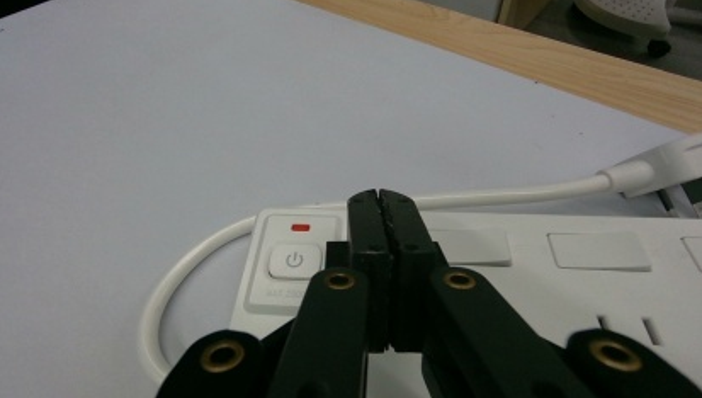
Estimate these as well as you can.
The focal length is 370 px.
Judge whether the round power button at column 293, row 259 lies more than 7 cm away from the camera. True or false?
True
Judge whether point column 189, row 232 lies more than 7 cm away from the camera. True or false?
True
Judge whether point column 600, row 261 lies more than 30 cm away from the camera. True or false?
False
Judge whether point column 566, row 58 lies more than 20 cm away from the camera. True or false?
True
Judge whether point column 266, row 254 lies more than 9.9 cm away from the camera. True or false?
True
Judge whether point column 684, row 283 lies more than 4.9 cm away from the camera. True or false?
True
